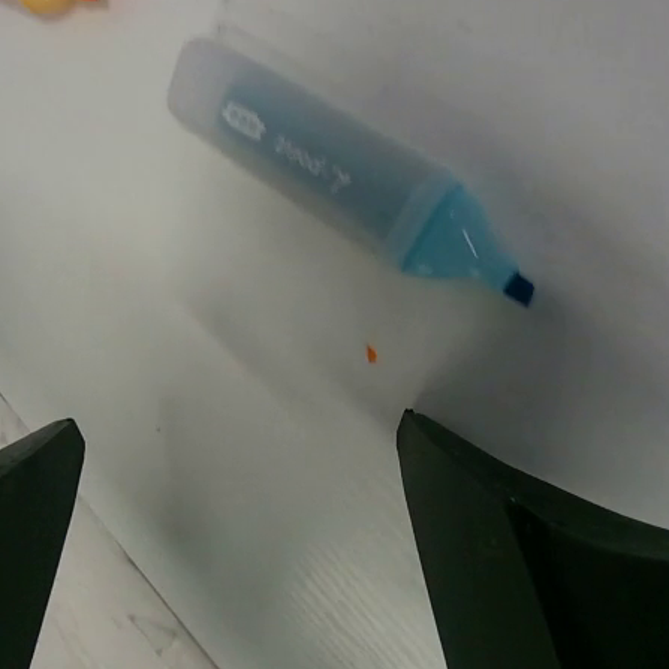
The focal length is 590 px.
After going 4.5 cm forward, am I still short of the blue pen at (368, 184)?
nope
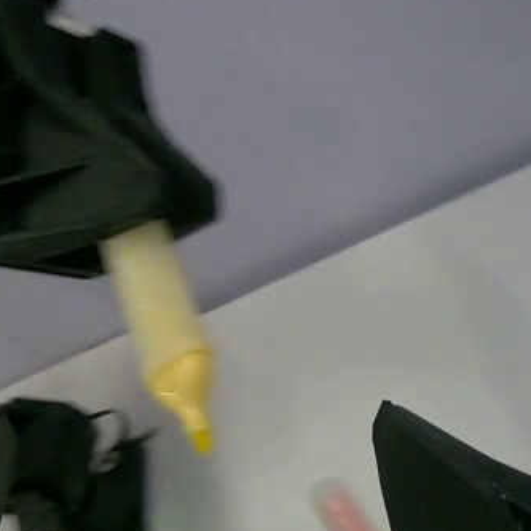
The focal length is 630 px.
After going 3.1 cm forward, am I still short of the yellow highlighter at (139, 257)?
yep
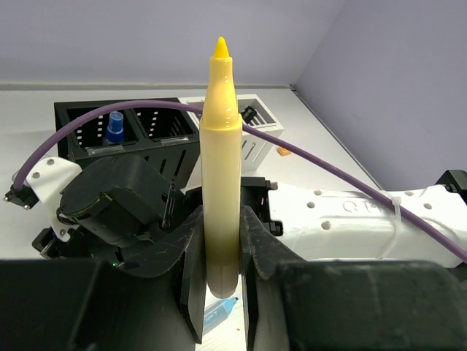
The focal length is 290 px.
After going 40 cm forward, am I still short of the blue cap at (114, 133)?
nope
